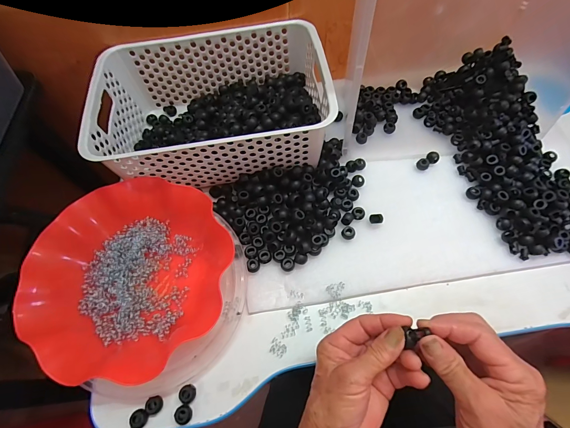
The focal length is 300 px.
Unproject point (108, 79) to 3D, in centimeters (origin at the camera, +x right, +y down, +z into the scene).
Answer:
(-25.0, -19.1, 43.1)

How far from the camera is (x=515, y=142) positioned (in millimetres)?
433

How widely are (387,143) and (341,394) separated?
0.362 m

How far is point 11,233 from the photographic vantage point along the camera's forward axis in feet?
1.470

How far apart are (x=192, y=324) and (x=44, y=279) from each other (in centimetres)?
18.1

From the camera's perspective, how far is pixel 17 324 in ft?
1.029

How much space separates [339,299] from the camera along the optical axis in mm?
369

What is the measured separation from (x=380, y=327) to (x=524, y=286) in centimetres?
23.1

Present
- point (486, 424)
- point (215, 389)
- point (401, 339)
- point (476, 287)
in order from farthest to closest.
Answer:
point (476, 287), point (215, 389), point (401, 339), point (486, 424)

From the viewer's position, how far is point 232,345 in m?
0.359

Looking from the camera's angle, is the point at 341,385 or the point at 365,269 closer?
the point at 341,385

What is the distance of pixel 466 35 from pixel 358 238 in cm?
36.3

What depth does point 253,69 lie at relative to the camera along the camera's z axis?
492 millimetres

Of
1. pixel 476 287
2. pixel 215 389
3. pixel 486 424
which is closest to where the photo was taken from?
pixel 486 424

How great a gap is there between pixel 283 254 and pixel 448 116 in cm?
34.1

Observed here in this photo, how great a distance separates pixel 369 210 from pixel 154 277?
29.7 centimetres

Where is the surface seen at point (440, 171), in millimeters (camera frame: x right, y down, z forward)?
(231, -63, 451)

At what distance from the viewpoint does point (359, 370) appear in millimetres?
254

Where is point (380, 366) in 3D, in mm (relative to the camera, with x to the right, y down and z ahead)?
(81, 129, 257)

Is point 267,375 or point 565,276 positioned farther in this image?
point 565,276

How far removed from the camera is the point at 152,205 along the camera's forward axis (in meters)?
0.398

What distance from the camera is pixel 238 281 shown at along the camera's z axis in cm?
38.4

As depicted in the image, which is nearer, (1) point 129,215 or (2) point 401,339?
(2) point 401,339
